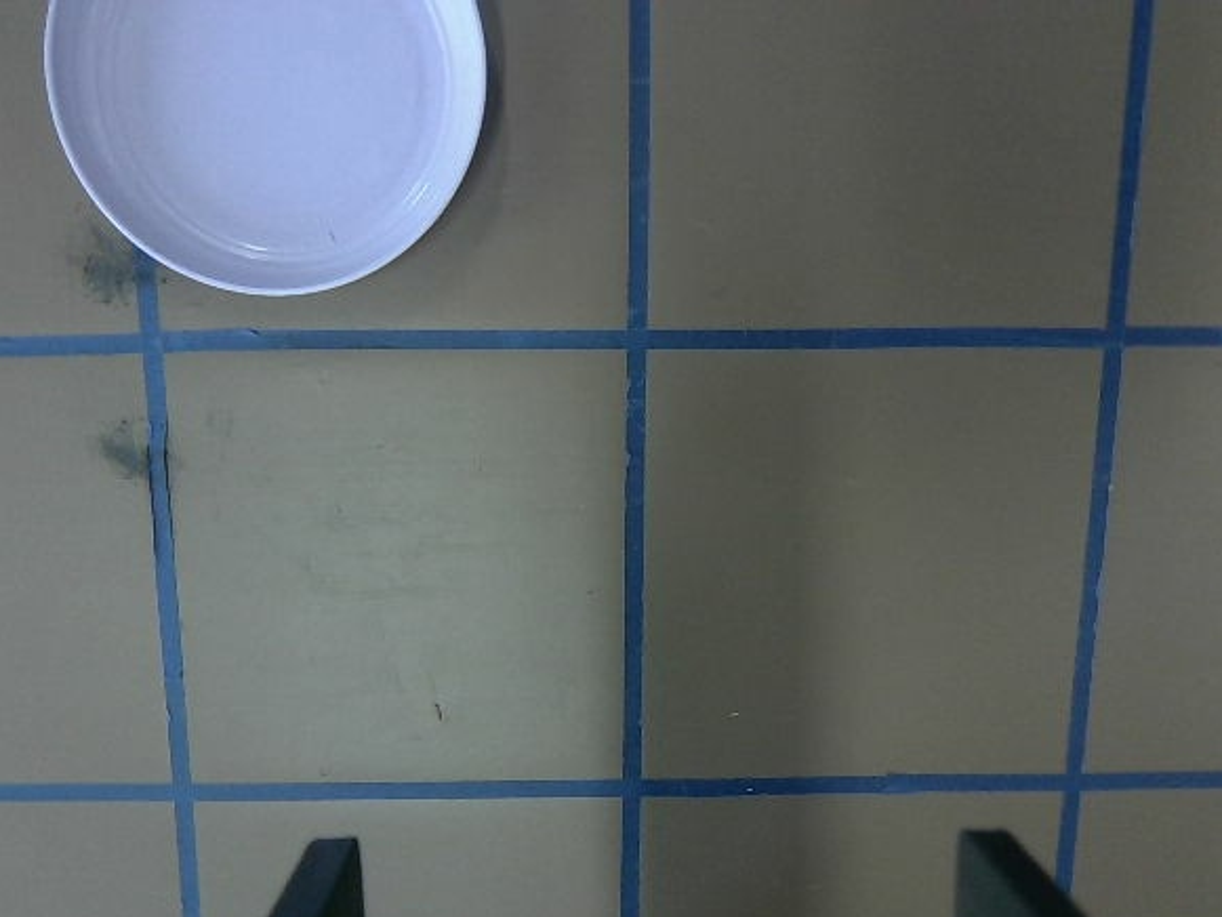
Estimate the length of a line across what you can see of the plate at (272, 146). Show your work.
Real size ≈ 18.6 cm
Edges: (64, 147), (474, 147)
Size in the image = 474 - 64 = 410 px
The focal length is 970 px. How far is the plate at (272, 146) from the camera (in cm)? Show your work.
Depth = focal length × real size / size in the image = 970 × 18.6 / 410 = 44.0 cm
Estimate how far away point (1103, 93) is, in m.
0.471
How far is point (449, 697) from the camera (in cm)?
51.8
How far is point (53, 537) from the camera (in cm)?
50.0
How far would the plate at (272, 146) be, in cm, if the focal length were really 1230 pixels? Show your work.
Depth = focal length × real size / size in the image = 1230 × 18.6 / 410 = 55.8 cm
